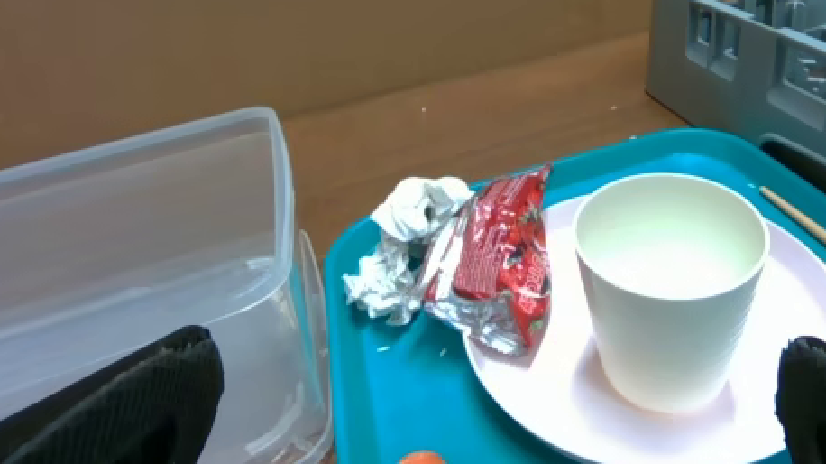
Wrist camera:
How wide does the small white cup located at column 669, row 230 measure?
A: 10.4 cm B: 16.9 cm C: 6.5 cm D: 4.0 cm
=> C
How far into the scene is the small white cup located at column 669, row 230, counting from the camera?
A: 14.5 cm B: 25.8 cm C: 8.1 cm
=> B
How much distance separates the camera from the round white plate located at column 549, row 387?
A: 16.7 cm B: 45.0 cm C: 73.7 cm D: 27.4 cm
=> D
